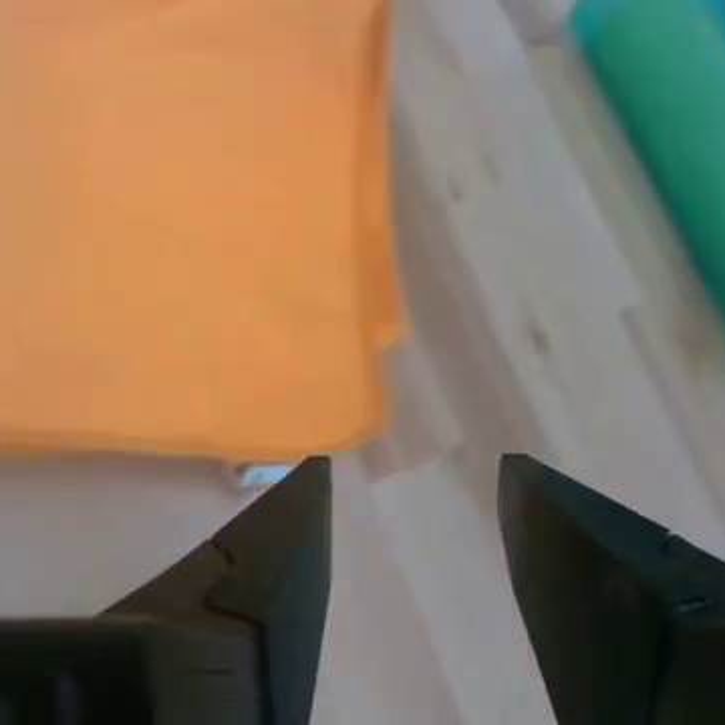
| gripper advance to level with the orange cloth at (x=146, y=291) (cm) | 12.0 |
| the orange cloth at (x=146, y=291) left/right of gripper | left |
